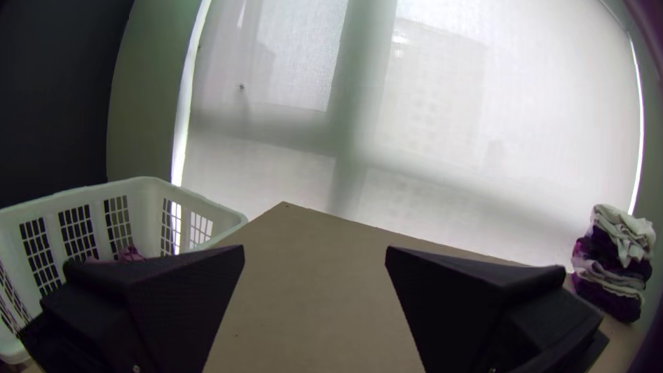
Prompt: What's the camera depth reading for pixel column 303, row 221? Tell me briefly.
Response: About 0.507 m from the camera.

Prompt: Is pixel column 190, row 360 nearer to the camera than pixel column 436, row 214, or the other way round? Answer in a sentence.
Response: The closer one is pixel column 190, row 360.

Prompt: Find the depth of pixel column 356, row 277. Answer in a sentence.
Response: It's 0.348 m away.

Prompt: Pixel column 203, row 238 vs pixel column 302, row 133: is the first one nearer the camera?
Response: yes

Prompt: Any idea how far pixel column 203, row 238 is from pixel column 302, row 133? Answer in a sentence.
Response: The distance is about 0.364 m.

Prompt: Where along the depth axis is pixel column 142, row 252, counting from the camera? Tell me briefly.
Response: Approximately 0.531 m.

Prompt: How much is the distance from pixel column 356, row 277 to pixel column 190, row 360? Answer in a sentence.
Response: That's roughly 0.317 m.

